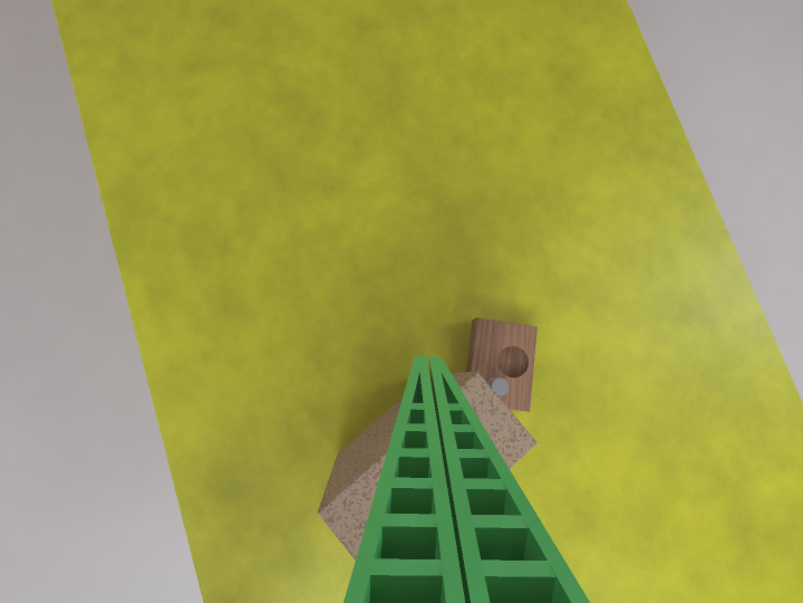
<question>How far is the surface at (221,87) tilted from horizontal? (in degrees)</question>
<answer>Approx. 0°.</answer>
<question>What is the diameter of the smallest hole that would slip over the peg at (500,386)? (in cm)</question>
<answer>Approx. 1.6 centimeters.</answer>
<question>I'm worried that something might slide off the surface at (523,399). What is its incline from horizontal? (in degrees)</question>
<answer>Approx. 0°.</answer>
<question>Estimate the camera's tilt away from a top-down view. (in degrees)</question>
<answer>Approx. 10°.</answer>
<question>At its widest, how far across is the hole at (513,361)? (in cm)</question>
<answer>Approx. 3.2 centimeters.</answer>
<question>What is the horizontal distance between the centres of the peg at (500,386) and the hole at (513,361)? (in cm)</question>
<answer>Approx. 3.2 centimeters.</answer>
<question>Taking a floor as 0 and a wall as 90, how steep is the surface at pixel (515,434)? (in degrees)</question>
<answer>Approx. 0°.</answer>
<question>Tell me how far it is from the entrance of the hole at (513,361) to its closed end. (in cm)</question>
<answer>Approx. 1.0 centimeters.</answer>
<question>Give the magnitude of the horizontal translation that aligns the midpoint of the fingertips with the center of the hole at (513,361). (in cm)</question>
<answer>Approx. 13.4 centimeters.</answer>
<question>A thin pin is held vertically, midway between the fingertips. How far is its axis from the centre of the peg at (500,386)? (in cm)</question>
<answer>Approx. 11.2 centimeters.</answer>
